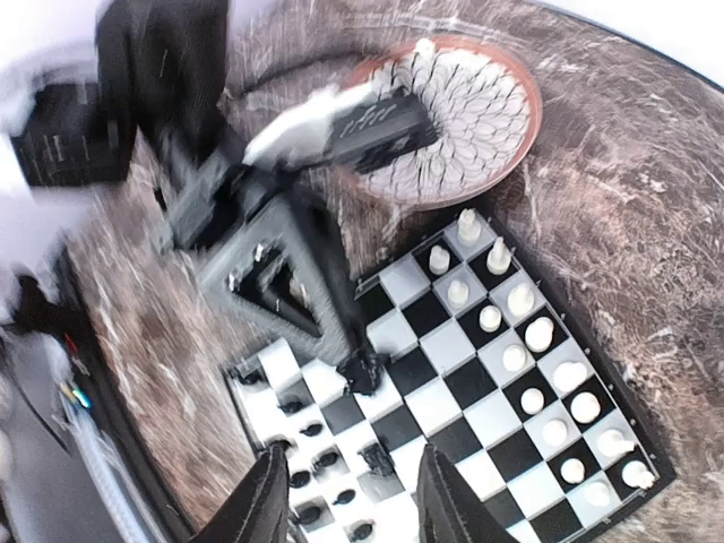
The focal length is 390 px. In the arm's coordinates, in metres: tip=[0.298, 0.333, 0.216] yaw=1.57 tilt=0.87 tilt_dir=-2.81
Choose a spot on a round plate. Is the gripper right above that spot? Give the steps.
Round plate: pixel (526, 102)
Spot straight below the gripper: (448, 431)
Gap right in the image ≈ 0.101 m
Gap up in the image ≈ 0.265 m
Image right, in the arm's axes = (cos(yaw), sin(yaw)) = (cos(1.57), sin(1.57)) = (0.001, 1.000)
Image up, in the arm's axes = (-sin(yaw), cos(yaw)) = (-1.000, 0.001)
Move = gap right × image right + gap up × image up = 0.101 × (0.001, 1.000) + 0.265 × (-1.000, 0.001) = (-0.265, 0.101) m
Target = tip + move = (0.298, 0.333) + (-0.265, 0.101) = (0.033, 0.434) m
Length of the move = √((-0.265)² + 0.101²) = 0.284 m
Lined up (within 0.02 m)? 0.284 ≥ 0.02, so no
